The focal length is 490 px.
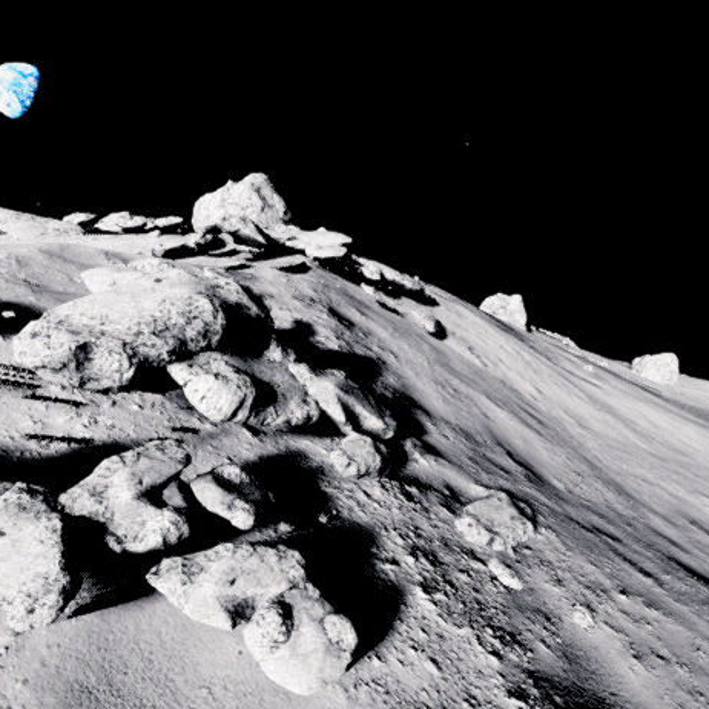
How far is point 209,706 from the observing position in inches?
81.2

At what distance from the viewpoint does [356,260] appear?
1322cm

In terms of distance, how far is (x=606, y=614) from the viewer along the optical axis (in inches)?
142

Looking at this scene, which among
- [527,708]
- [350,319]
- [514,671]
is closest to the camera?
[527,708]

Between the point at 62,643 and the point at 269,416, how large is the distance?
190cm

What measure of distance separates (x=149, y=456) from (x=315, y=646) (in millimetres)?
1342

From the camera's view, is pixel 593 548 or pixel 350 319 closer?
pixel 593 548

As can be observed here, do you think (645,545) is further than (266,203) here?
No

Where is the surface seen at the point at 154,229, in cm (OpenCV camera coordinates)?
(-735, -460, 1936)

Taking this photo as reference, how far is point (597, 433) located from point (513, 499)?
7.60 m

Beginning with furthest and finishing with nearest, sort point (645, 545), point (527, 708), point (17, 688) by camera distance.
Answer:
point (645, 545) > point (527, 708) > point (17, 688)

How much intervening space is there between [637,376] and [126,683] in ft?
132

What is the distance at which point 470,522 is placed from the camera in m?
4.00

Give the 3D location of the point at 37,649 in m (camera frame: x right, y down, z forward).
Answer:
(-1.28, 1.21, 2.07)

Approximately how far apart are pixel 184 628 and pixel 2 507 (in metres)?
0.97

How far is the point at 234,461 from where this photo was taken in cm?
378

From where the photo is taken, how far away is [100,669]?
2072mm

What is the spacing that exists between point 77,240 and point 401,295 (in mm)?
10435

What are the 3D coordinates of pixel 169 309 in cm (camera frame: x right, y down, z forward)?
(-127, -31, 358)

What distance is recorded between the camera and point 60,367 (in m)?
3.08

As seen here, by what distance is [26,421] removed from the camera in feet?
11.1

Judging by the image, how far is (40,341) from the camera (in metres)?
3.08

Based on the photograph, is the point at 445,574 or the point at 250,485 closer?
the point at 250,485
